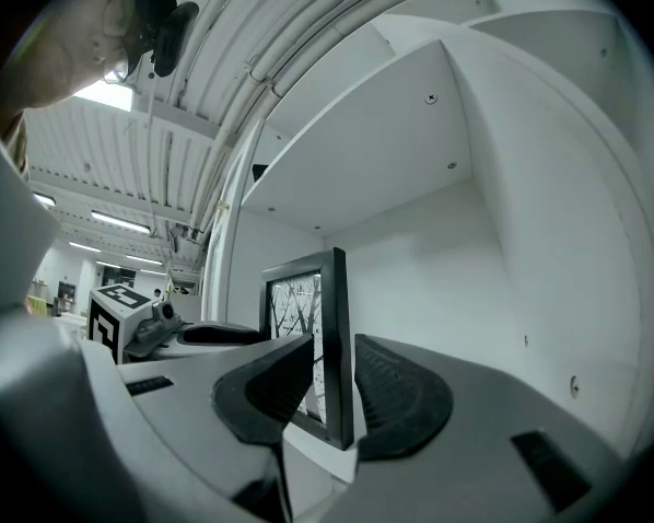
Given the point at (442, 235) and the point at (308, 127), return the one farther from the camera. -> the point at (442, 235)
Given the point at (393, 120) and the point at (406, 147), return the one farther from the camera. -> the point at (406, 147)
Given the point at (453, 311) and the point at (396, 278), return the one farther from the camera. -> the point at (396, 278)
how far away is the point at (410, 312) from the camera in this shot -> 28.5 cm
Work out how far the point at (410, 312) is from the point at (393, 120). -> 30.6 cm
